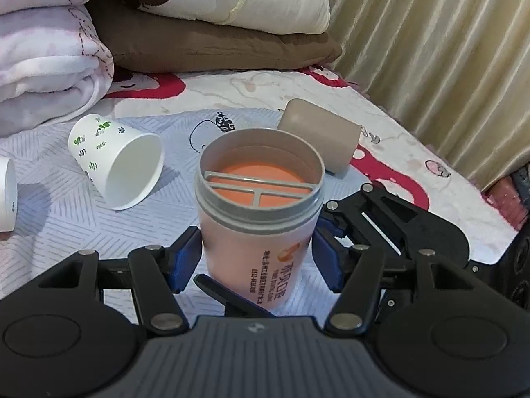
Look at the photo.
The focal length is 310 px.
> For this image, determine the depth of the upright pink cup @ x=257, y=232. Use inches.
That's 4.7 in.
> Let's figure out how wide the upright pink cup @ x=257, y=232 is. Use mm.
About 54 mm across.
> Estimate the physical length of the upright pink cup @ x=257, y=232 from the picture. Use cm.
It's 8.3 cm long.
